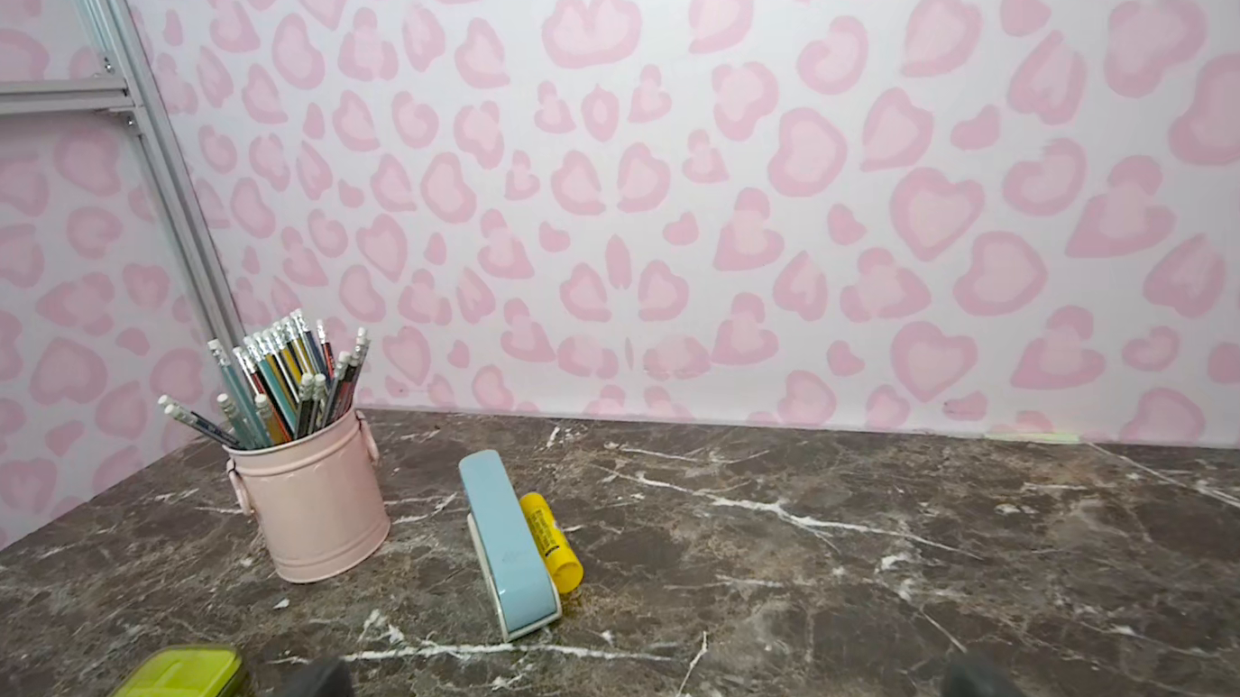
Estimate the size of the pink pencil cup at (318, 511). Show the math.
True span ≈ 11.1 cm
Edges: (296, 440), (337, 573)
Apparent span = √((337 - 296)² + (573 - 440)²) = 139 px
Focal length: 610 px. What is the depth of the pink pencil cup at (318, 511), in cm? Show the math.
Depth = focal length × true span / apparent span = 610 × 11.1 / 139 = 48.7 cm
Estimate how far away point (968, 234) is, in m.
0.529
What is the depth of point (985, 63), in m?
0.484
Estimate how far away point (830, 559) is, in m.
0.437
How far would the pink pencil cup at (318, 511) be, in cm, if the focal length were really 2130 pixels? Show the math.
Depth = focal length × true span / apparent span = 2130 × 11.1 / 139 = 170.1 cm
